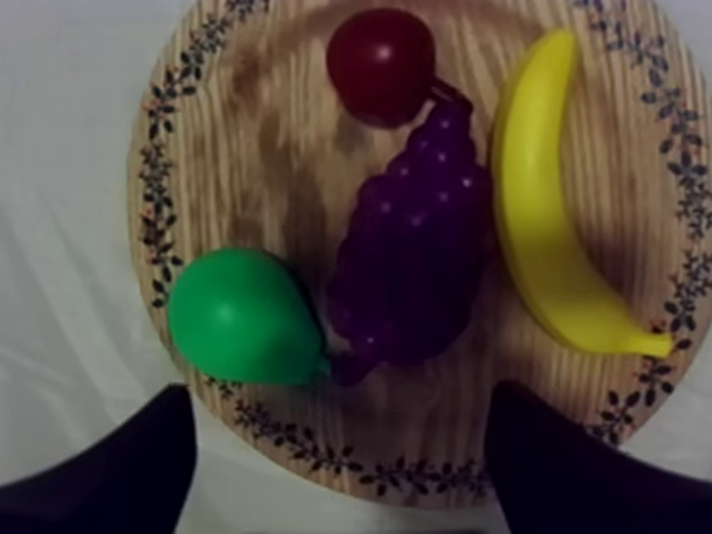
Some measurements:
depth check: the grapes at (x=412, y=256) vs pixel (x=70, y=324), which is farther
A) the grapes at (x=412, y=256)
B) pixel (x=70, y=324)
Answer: B
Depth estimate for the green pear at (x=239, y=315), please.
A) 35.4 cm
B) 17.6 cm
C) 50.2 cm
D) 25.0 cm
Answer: D
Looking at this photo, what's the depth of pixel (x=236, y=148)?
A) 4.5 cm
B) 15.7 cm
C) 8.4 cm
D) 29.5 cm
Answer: D
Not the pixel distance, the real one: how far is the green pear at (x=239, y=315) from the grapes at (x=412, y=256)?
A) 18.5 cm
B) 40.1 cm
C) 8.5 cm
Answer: C
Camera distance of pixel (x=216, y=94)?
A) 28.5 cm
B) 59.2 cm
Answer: A
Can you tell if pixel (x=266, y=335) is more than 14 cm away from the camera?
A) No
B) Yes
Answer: B
